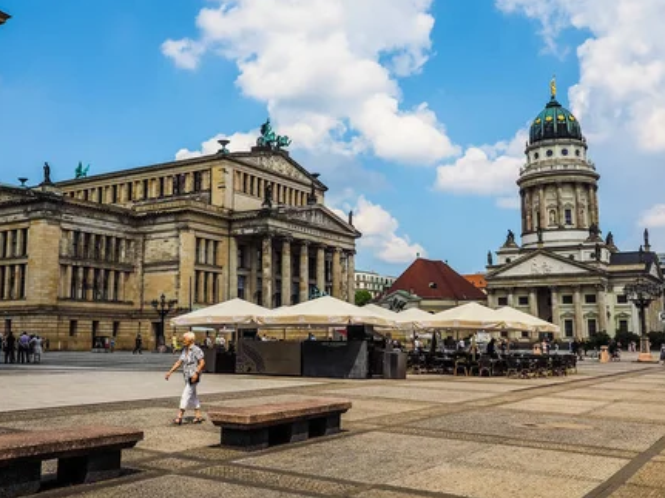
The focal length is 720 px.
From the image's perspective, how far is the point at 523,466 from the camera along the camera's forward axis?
9.22 m

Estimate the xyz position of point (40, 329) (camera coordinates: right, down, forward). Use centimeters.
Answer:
(-2521, 695, 6082)

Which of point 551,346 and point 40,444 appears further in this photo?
point 551,346

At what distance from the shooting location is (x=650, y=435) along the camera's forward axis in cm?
1244

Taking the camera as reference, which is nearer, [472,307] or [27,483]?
[27,483]

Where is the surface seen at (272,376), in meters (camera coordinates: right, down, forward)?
(-2.34, 4.94, 27.80)

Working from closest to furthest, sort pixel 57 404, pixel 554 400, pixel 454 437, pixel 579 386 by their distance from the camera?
pixel 454 437 → pixel 57 404 → pixel 554 400 → pixel 579 386

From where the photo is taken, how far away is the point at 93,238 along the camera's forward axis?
6773cm

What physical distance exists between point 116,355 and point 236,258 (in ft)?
80.4

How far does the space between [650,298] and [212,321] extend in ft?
151

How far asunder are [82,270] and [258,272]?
786 inches

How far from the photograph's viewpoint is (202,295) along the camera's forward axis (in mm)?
71776

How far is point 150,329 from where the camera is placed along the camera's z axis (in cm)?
6992

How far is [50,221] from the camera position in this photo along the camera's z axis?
6208 cm

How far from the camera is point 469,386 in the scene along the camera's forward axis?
78.6 ft

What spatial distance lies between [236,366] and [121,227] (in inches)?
1765

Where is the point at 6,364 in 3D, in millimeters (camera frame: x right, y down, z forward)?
(-16016, 5702, 34558)

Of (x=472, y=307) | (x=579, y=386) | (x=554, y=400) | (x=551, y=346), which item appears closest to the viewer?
(x=554, y=400)

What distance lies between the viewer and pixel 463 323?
31.0 m

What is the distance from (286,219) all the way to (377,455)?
67.9 metres

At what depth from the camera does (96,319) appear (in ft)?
218

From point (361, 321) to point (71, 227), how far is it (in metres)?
46.1
